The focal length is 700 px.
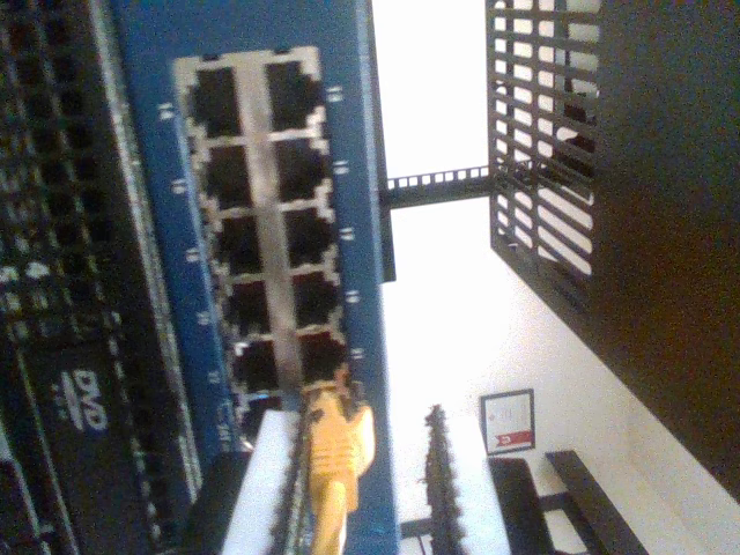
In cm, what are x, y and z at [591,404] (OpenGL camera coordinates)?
(95.0, -57.7, -316.2)

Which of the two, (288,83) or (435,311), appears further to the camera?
(435,311)

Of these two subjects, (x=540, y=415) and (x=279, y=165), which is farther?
(x=540, y=415)

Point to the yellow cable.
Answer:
(334, 461)

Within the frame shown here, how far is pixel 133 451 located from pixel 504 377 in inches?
117.07

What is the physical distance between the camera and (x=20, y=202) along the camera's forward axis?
0.119m

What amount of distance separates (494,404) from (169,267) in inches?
118.95

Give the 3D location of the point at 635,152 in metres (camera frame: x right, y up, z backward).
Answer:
(0.122, 0.059, -0.338)

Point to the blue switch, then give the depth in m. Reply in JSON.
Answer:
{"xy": [352, 140], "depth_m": 0.136}

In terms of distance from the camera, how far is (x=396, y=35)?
2.402 meters

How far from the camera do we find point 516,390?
120.26 inches

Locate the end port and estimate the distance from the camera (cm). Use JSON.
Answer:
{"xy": [319, 355], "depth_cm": 15.4}

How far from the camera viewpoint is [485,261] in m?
2.836

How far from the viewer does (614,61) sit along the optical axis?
0.347 metres

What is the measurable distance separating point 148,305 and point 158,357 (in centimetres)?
1.1

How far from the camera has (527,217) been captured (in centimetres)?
53.2

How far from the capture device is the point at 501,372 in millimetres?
3017

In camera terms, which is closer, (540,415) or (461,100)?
(461,100)

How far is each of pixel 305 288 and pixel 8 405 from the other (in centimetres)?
6.0

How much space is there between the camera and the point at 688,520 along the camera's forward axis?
9.491 feet
